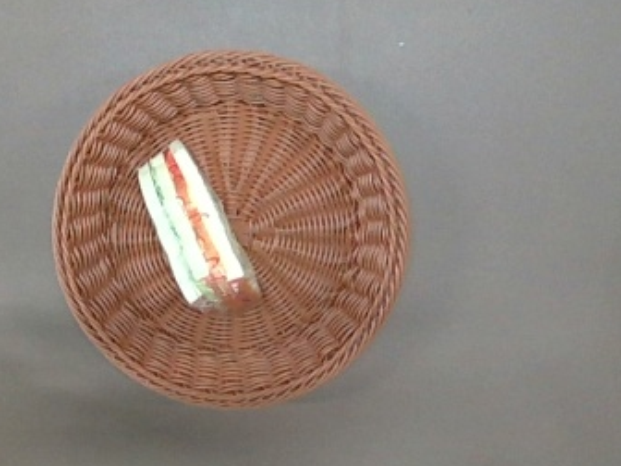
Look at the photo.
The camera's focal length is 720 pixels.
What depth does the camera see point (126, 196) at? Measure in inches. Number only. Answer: 24.2
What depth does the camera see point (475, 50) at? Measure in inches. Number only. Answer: 25.1
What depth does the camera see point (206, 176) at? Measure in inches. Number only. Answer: 23.8
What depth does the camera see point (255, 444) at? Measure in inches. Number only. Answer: 26.2
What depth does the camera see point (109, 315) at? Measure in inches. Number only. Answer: 23.8
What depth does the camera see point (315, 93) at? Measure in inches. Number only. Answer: 22.7
